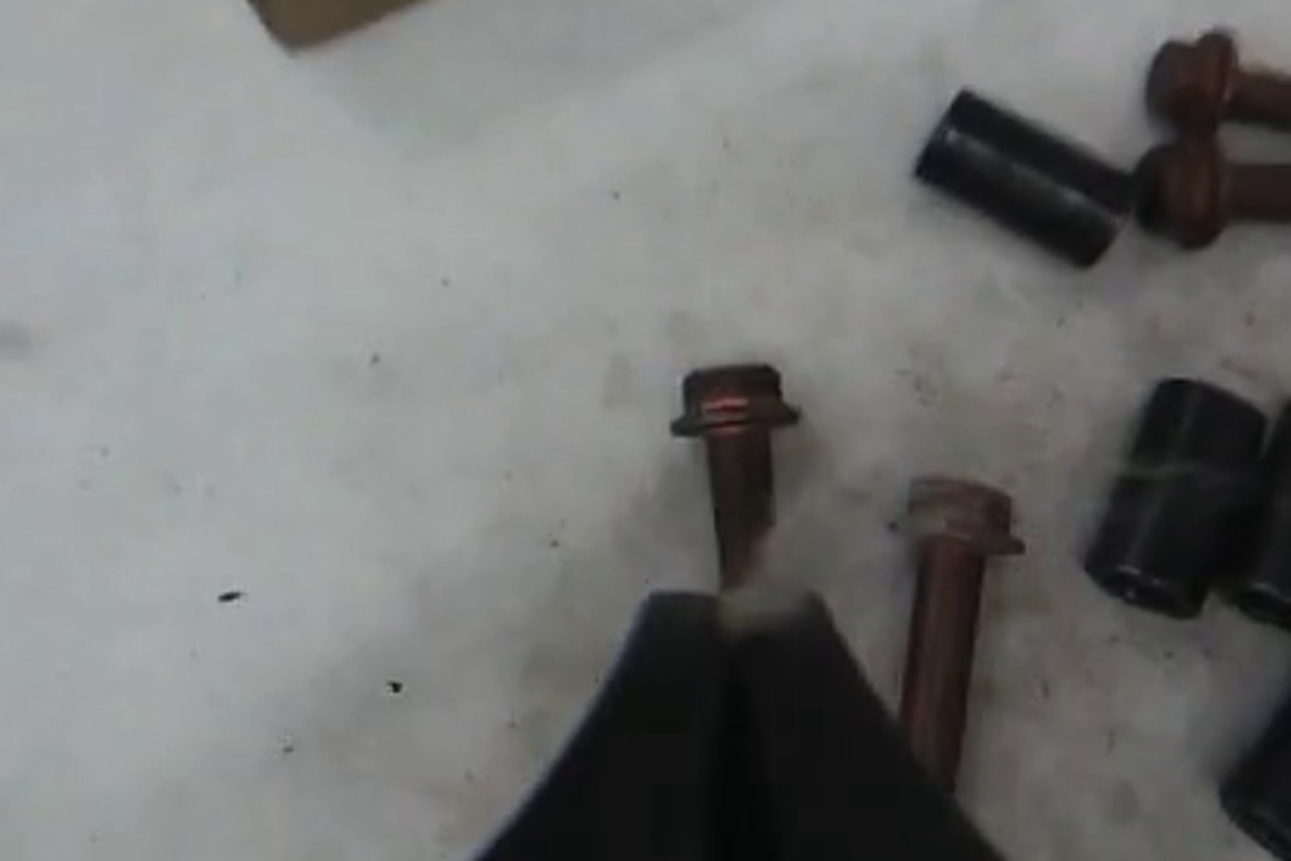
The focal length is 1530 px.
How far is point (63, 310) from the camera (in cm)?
19.4
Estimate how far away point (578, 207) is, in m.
0.202
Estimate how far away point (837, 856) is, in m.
0.079
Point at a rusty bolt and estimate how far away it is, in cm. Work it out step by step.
Location: (958, 522)
Edge pixels: (956, 781), (966, 482)
Size in pixels = √((966 − 956)² + (781 − 482)²) = 299 px
Actual size ≈ 3.5 cm
Distance = focal length × actual size ÷ size in pixels = 1530 × 3.5 ÷ 299 = 17.9 cm
